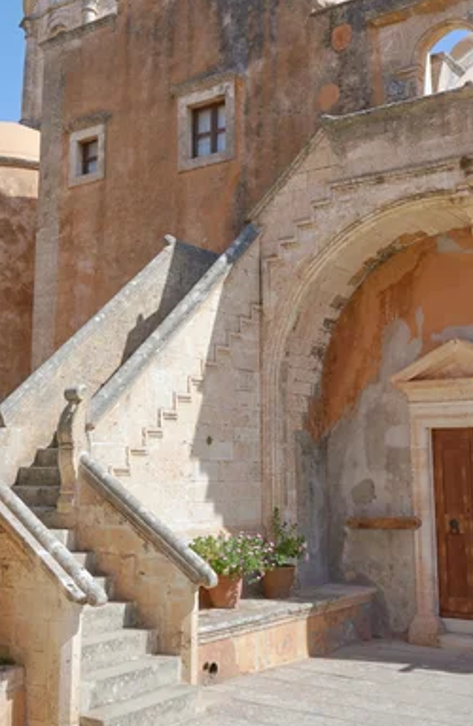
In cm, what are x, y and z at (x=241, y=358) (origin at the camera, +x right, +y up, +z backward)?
(6, 6, -1084)

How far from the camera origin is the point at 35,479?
8.95m

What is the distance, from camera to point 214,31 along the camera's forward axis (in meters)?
13.6

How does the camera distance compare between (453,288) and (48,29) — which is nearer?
(453,288)

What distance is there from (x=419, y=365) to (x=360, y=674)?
12.3 feet

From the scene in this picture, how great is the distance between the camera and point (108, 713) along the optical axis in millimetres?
6490

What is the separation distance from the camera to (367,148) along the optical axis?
33.9 feet

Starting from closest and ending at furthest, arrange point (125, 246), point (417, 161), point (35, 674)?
point (35, 674), point (417, 161), point (125, 246)

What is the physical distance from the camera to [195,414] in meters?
10.0

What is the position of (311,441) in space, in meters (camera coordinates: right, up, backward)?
(0.97, -1.01, -11.61)

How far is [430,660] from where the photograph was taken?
9.65 m

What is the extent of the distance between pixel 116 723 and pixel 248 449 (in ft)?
15.6

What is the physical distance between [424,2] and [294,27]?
2230 mm

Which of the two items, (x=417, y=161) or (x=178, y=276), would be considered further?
(x=178, y=276)

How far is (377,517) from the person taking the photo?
37.1 feet

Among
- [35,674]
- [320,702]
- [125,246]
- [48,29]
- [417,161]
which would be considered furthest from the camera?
[48,29]

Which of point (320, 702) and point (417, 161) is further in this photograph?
point (417, 161)

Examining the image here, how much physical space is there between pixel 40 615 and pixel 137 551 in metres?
1.46

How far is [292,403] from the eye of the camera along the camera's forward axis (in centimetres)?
1127

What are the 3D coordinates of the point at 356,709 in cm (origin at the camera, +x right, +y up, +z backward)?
(99, -285, -753)

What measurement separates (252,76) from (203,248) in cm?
271

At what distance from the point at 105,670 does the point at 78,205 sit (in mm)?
9664

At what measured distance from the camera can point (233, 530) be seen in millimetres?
10404
